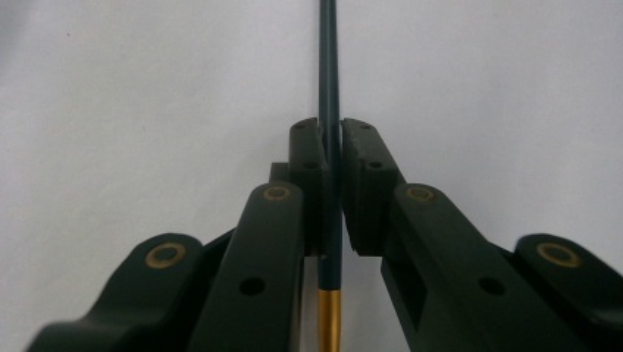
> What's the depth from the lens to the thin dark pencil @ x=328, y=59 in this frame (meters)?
0.110 m
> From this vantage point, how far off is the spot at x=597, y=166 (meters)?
0.116 m
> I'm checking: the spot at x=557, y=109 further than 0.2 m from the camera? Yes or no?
no
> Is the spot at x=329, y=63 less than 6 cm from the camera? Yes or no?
no
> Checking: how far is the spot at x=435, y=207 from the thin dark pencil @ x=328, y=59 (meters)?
0.064 m
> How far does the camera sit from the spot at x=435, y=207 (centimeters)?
7.3 cm
